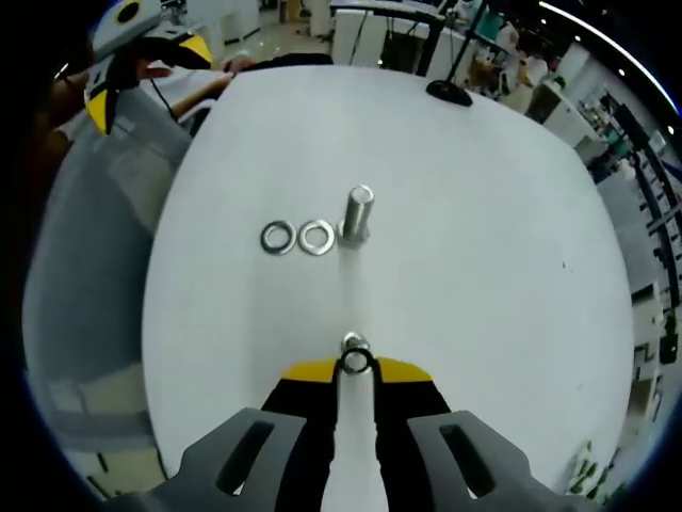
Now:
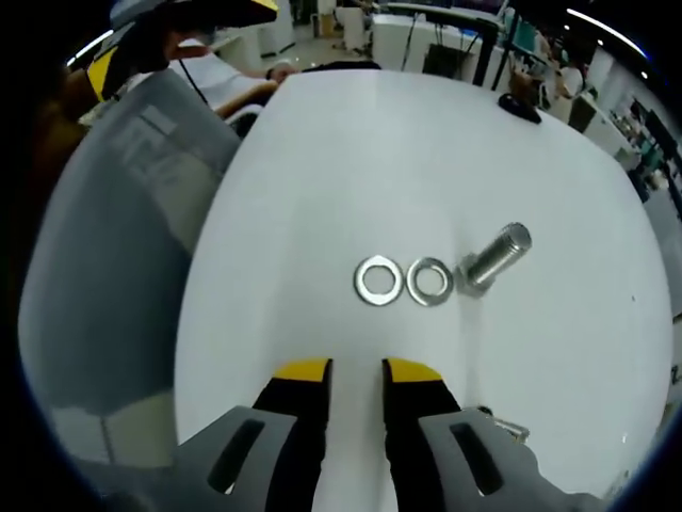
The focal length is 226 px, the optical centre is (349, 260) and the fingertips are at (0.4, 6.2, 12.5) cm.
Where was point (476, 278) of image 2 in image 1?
[349, 232]
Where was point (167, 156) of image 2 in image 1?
[128, 148]
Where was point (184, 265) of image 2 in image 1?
[147, 244]
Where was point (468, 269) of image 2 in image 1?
[343, 225]
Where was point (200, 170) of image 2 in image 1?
[158, 162]
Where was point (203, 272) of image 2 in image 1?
[164, 253]
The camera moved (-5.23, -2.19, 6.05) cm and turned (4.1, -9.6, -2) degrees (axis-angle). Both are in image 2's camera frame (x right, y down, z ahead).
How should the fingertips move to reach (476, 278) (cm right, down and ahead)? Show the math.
Same point in image 1: (349, 232)
Lens distortion: too large to triangulate
Estimated depth ≈ 13.5 cm
Right of the camera ≈ 8.6 cm
Down from the camera ≈ 1.2 cm
From the fingertips = (right, down, depth) − fingertips = (8.6, 1.2, 13.5) − (0.4, 6.2, 12.5) = (8.2, -5.0, 1.0) cm
Between the fingers? no
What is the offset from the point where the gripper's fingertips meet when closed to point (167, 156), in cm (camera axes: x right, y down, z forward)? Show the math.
Same point in image 1: (128, 148)
Lens distortion: too large to triangulate
Estimated depth ≈ 16.4 cm
Right of the camera ≈ -19.5 cm
Down from the camera ≈ -11.2 cm
From the fingertips = (right, down, depth) − fingertips = (-19.5, -11.2, 16.4) − (0.4, 6.2, 12.5) = (-19.9, -17.4, 3.9) cm
Between the fingers? no
